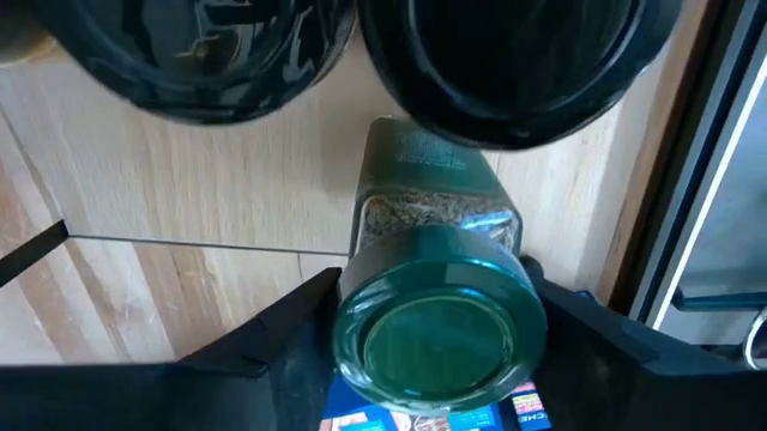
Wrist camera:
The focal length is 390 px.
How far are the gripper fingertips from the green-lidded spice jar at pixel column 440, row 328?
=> Distance from the claw tips to the green-lidded spice jar at pixel column 440, row 328 is estimated at 35 mm.
